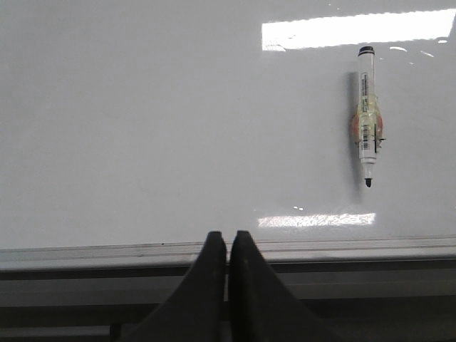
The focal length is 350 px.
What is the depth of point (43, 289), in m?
0.340
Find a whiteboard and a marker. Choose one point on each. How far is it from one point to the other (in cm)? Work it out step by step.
Whiteboard: at (160, 122), depth ≈ 35.7 cm
Marker: at (366, 124), depth ≈ 33.1 cm
Difference across the image ≈ 19.9 cm
Depth difference = 35.7 - 33.1 = 2.6 cm
Straight-line distance = √(difference across the image² + depth difference²) = √(19.9² + 2.6²) = 20.1 cm
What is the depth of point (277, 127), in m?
0.353
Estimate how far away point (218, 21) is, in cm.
38.7
